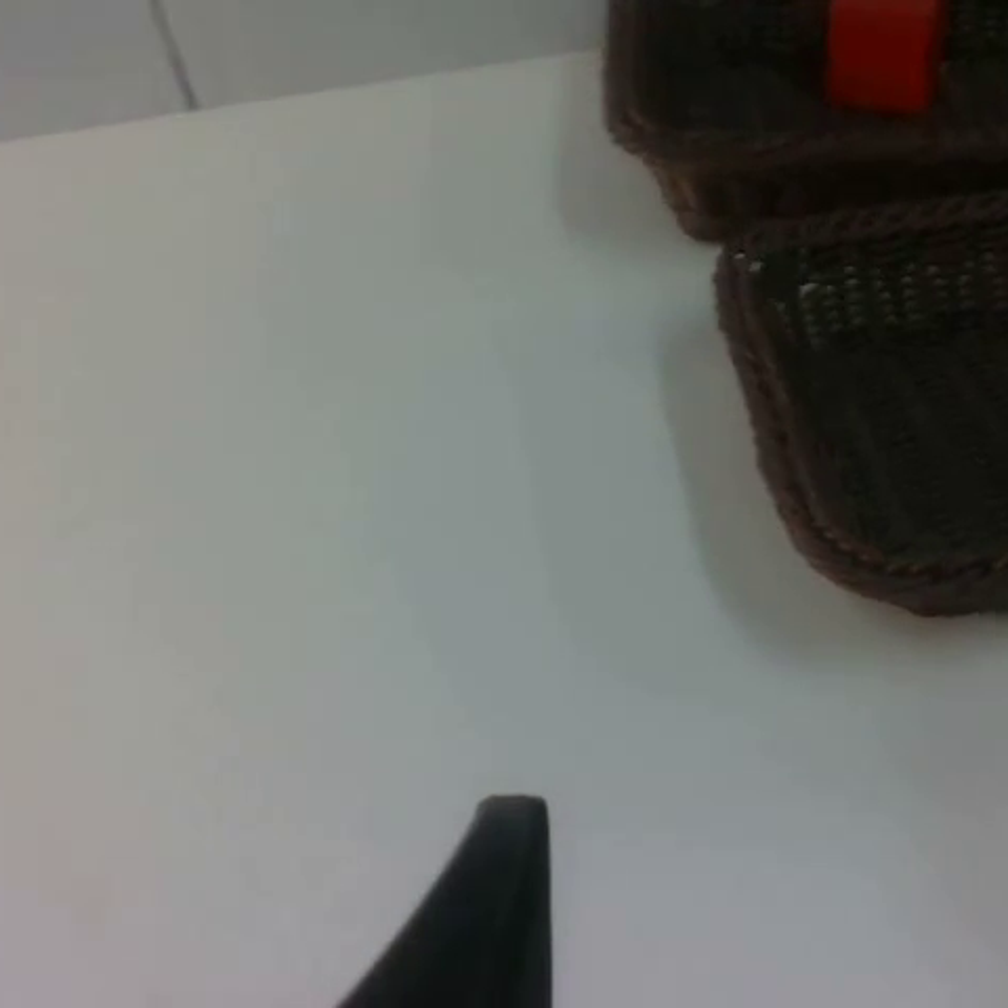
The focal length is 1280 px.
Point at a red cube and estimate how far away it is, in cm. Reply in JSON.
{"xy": [885, 43], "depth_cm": 62.7}
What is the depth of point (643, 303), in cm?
60.2
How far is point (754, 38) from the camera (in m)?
0.690
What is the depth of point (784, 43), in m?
0.691
